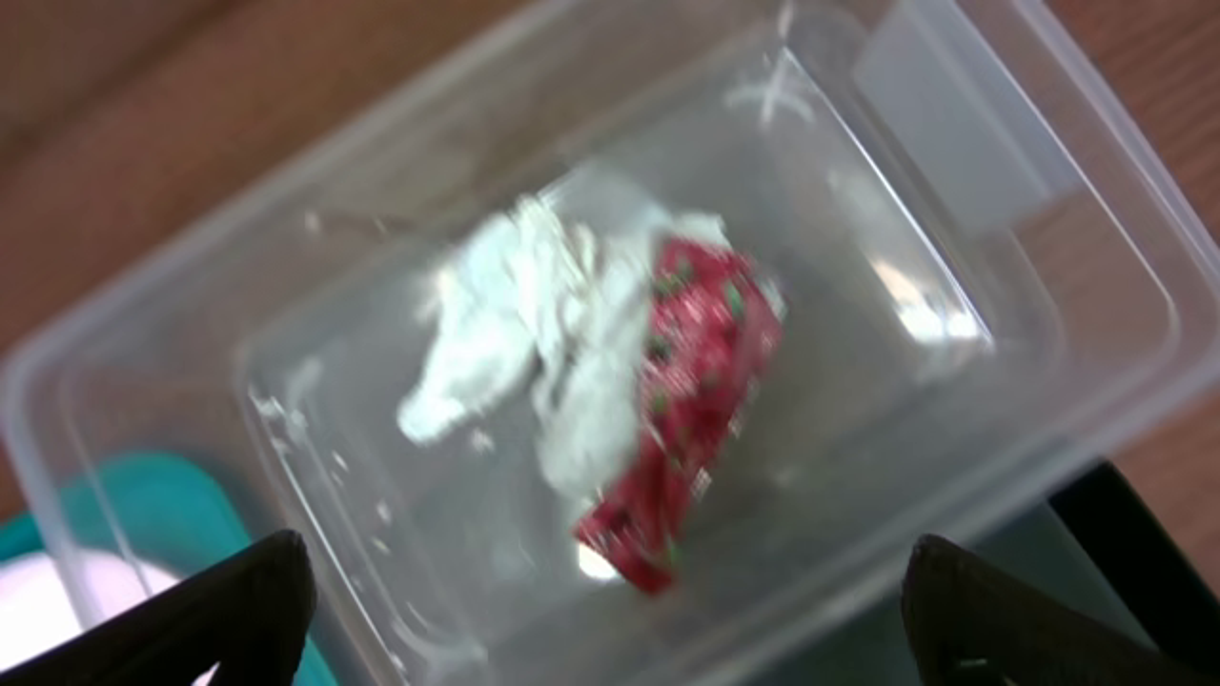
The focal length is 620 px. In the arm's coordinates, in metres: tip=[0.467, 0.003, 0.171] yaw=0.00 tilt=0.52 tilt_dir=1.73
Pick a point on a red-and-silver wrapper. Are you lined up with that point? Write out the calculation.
Red-and-silver wrapper: at (689, 399)
Going straight down, the gripper lands at: (637, 465)
Gap right in the picture ≈ 0.019 m
Gap up in the picture ≈ 0.025 m
Picture right, in the arm's axes = (cos(yaw), sin(yaw)) = (cos(0.00), sin(0.00)) = (1.000, 0.000)
Picture up, in the arm's axes = (-sin(yaw), cos(yaw)) = (0.000, 1.000)
Move = gap right × picture right + gap up × picture up = 0.019 × (1.000, 0.000) + 0.025 × (0.000, 1.000) = (0.019, 0.025) m
New position = tip + move = (0.467, 0.003) + (0.019, 0.025) = (0.486, 0.028) m
Distance to move = √(0.019² + 0.025²) = 0.031 m
Lined up (within 0.02 m)? 0.031 ≥ 0.02, so no
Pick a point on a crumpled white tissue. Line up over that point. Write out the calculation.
Crumpled white tissue: at (508, 313)
Going straight down, the gripper lands at: (637, 465)
Gap right in the picture ≈ -0.050 m
Gap up in the picture ≈ 0.057 m
Picture right, in the arm's axes = (cos(yaw), sin(yaw)) = (cos(0.00), sin(0.00)) = (1.000, 0.000)
Picture up, in the arm's axes = (-sin(yaw), cos(yaw)) = (0.000, 1.000)
Move = gap right × picture right + gap up × picture up = -0.050 × (1.000, 0.000) + 0.057 × (0.000, 1.000) = (-0.050, 0.057) m
New position = tip + move = (0.467, 0.003) + (-0.050, 0.057) = (0.417, 0.060) m
Distance to move = √((-0.050)² + 0.057²) = 0.076 m
Lined up before the move (within 0.02 m)? 0.076 ≥ 0.02, so no
